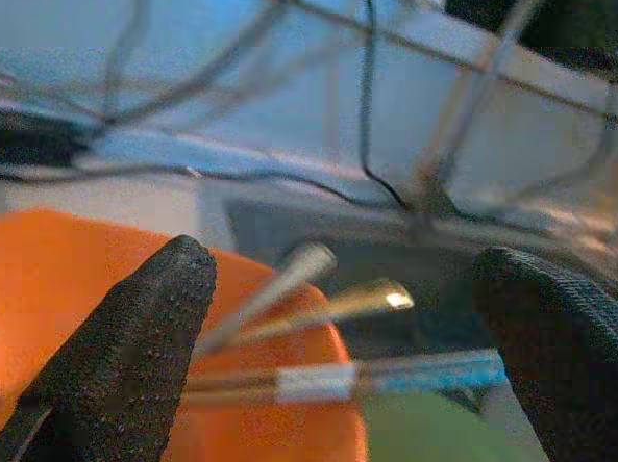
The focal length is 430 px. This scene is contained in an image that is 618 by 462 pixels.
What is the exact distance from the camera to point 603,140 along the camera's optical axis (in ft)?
2.043

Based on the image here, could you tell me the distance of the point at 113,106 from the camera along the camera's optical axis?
40.9 cm

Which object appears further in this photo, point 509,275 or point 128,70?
point 128,70

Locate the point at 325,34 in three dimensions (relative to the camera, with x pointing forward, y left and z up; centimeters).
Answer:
(42.7, -1.7, 19.9)

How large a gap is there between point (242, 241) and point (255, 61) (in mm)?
184

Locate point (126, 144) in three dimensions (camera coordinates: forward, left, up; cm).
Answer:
(43.4, 18.8, 8.9)

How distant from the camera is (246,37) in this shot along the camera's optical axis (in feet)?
1.332

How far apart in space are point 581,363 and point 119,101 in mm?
434

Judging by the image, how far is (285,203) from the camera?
0.476 m

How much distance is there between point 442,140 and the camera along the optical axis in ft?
1.766

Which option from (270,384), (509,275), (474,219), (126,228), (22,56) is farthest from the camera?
(474,219)

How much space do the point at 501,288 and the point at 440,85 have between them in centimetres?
45.9

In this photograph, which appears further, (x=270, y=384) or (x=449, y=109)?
(x=449, y=109)

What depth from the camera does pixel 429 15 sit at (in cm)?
43.5

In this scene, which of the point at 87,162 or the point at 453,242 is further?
the point at 453,242

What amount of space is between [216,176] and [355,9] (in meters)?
0.227

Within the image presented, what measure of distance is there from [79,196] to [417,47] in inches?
14.68

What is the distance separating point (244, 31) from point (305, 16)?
0.062 metres

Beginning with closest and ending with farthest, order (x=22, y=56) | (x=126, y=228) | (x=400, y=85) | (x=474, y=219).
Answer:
1. (x=126, y=228)
2. (x=22, y=56)
3. (x=400, y=85)
4. (x=474, y=219)

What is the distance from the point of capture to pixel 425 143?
1.752 ft

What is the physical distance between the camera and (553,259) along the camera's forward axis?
23.63 inches

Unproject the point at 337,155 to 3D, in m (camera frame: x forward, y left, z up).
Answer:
(0.518, -0.034, 0.092)

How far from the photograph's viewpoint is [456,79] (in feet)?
1.630
